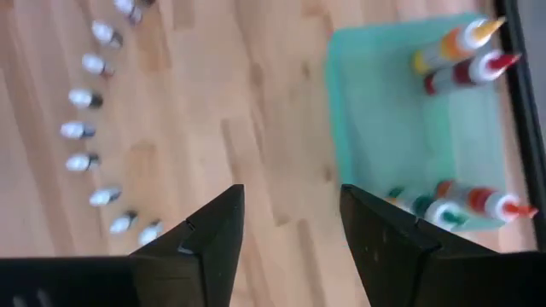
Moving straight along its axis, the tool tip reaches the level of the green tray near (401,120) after 0.275 metres.
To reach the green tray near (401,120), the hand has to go right.
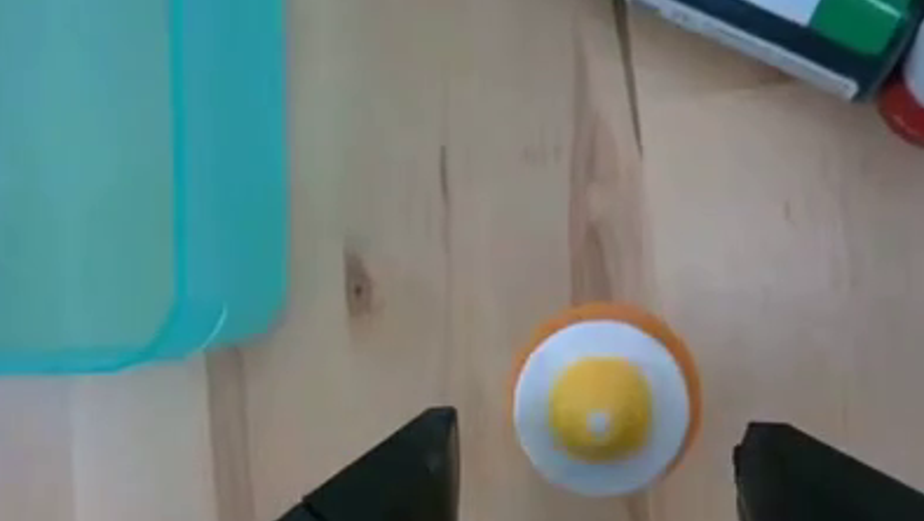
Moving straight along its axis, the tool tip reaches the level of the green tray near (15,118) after 0.139 metres.
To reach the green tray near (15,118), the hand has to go left.
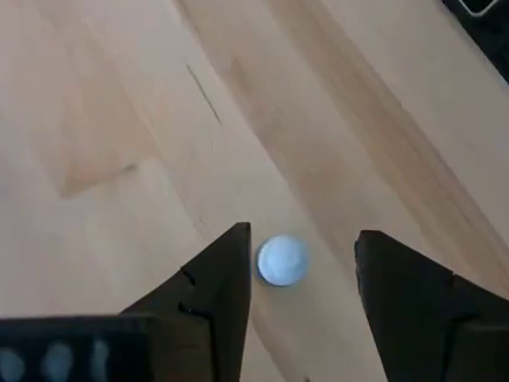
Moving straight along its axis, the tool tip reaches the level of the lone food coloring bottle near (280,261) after 0.014 metres.
